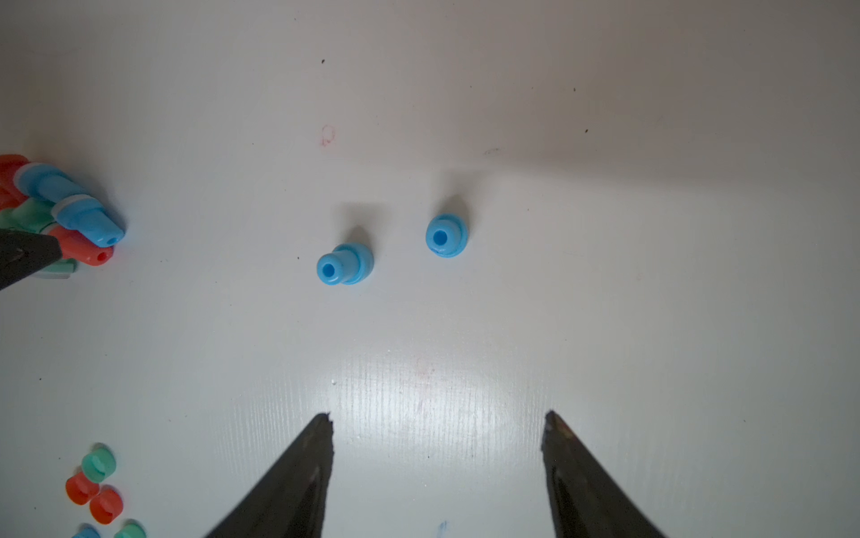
Lining the jaws up with the red cap at (105, 505) requires a translation of 302 mm left and 217 mm down.
The range from the camera to the red cap at (105, 505) is 274 mm.
